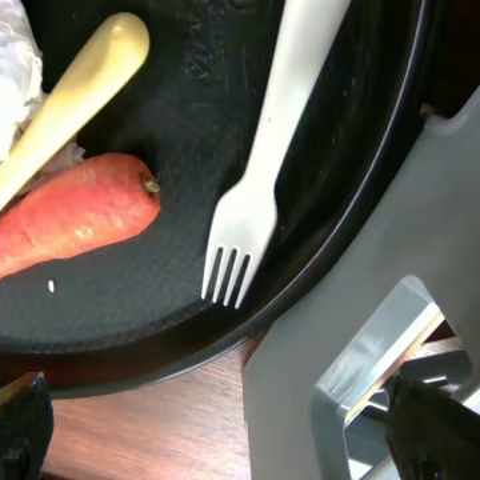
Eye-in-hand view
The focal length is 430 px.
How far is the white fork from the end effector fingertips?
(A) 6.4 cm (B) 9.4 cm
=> (B)
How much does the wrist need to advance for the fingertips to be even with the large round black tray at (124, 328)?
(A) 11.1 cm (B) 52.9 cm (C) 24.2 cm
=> (A)
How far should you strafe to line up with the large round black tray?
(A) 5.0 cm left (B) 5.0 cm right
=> (A)
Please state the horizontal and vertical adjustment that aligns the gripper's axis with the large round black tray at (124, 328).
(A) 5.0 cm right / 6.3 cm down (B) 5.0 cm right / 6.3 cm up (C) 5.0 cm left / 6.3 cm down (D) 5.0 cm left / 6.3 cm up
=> (C)
